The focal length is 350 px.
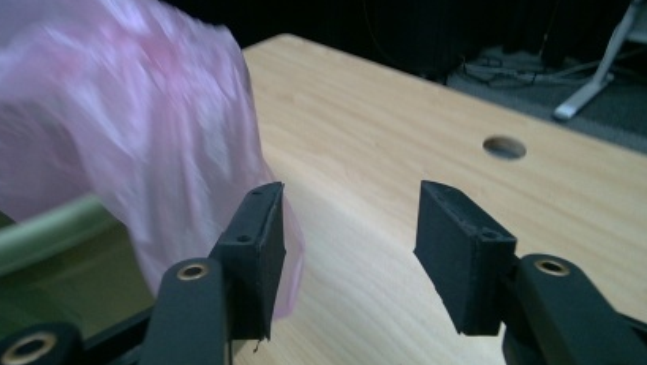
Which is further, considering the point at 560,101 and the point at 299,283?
the point at 560,101

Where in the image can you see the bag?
(108, 112)

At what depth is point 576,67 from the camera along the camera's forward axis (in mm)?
1831

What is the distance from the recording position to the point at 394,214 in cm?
36.0

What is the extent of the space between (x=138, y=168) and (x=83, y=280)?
0.175 feet

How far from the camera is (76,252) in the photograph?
124mm

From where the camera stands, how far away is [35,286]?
123 mm

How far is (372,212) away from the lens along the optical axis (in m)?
0.364

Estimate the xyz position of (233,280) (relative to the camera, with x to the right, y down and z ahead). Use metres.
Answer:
(-0.018, 0.020, 0.070)

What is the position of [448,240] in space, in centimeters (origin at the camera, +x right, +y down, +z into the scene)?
(3.0, 1.4, 8.2)

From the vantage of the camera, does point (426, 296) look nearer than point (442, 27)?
Yes

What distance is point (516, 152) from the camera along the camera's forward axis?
418 mm

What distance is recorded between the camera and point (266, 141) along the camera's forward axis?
18.64 inches

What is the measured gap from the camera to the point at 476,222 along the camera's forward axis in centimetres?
7.7

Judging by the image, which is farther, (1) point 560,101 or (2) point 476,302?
(1) point 560,101

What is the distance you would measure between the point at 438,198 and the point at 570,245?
305 mm

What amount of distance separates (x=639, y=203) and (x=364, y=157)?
0.942 feet

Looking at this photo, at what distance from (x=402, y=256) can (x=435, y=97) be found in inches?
11.97
